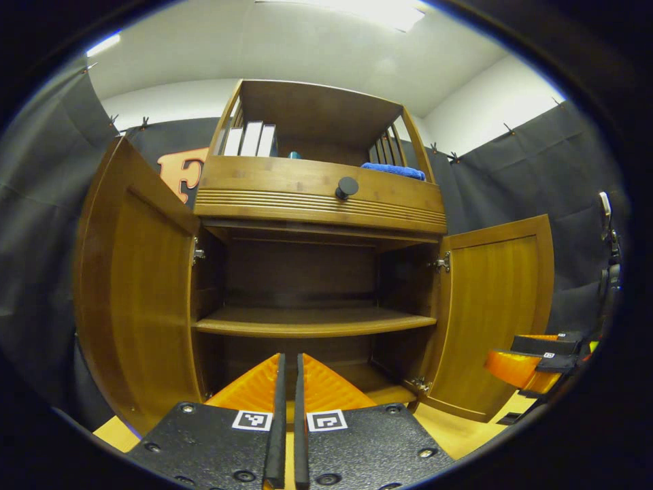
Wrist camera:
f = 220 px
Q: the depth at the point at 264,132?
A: Around 49 cm
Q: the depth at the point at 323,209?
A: Around 41 cm
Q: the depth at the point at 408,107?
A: Around 173 cm
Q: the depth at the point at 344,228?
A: Around 43 cm
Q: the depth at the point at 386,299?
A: Around 73 cm
